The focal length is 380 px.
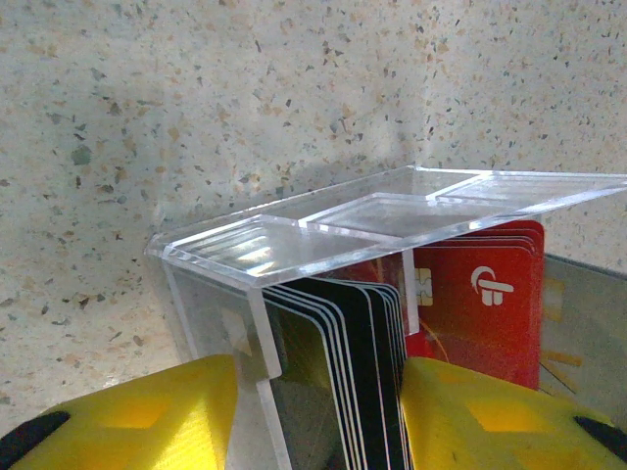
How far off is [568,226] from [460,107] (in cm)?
9.8

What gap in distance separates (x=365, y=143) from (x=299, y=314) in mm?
77

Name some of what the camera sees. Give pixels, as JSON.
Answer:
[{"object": "clear acrylic card stand", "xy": [323, 220]}]

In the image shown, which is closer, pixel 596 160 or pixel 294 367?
pixel 294 367

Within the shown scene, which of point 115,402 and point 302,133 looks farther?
point 302,133

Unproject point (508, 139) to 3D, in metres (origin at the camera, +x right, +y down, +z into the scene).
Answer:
(0.082, -0.040, 0.159)

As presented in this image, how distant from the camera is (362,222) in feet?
0.326

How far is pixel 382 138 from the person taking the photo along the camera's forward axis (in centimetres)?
13.2

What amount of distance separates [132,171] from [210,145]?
0.86 inches

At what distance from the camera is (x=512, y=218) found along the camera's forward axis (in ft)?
0.279

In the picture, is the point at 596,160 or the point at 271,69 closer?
the point at 271,69

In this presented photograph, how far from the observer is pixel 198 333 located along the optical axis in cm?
10.4

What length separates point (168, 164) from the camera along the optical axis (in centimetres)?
10.5

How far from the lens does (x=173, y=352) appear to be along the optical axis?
0.117 meters

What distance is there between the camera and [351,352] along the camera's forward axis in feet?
0.249

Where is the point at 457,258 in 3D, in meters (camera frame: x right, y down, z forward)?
(0.034, 0.006, 0.091)

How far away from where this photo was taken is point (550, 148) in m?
0.171

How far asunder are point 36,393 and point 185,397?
0.211ft
